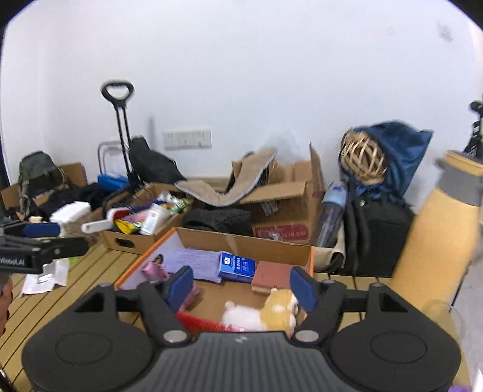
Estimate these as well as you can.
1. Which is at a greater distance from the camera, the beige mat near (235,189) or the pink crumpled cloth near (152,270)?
the beige mat
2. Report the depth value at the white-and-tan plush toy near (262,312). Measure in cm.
~32.6 centimetres
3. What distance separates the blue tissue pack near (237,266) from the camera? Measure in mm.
~443 millimetres
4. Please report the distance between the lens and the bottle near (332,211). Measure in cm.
~56.8 centimetres
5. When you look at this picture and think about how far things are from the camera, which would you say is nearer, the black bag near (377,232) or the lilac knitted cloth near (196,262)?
the lilac knitted cloth
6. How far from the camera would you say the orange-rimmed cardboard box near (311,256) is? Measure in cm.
~41.0 centimetres
